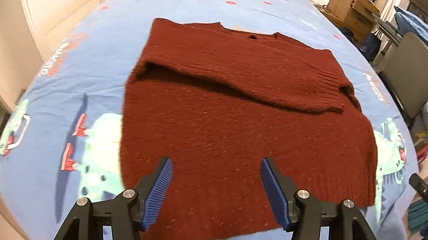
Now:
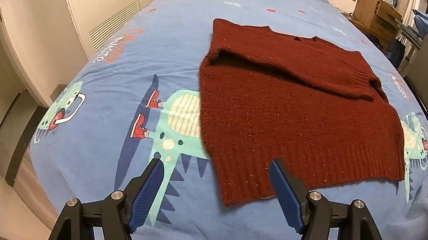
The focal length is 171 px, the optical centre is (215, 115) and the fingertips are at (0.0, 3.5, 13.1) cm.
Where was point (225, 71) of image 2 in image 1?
[153, 88]
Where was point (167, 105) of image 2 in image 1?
[91, 133]
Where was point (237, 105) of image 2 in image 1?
[160, 134]
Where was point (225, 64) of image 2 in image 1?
[155, 78]
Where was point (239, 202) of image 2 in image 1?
out of view
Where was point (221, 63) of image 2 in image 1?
[150, 77]
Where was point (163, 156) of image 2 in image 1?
[89, 192]
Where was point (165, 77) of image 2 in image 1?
[94, 97]
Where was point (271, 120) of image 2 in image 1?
[201, 152]
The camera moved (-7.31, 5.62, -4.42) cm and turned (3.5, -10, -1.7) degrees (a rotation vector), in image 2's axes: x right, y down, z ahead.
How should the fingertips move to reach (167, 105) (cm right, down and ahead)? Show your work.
Match in image 1: (91, 133)
Lens distortion: too large to triangulate
Depth by eye ≈ 29.4 cm
Right of the camera ≈ -8.7 cm
Down from the camera ≈ -1.7 cm
Offset = (right, down, depth) - fingertips = (-8.7, -1.7, 29.4) - (0.0, 3.5, 13.1) = (-8.7, -5.2, 16.3) cm
Between the fingers? no
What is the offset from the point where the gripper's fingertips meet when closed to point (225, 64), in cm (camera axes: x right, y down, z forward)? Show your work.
Match in image 1: (155, 78)
Lens distortion: too large to triangulate
Depth by eye ≈ 33.8 cm
Right of the camera ≈ 2.0 cm
Down from the camera ≈ -10.3 cm
Offset = (right, down, depth) - fingertips = (2.0, -10.3, 33.8) - (0.0, 3.5, 13.1) = (2.0, -13.8, 20.7) cm
Between the fingers? no
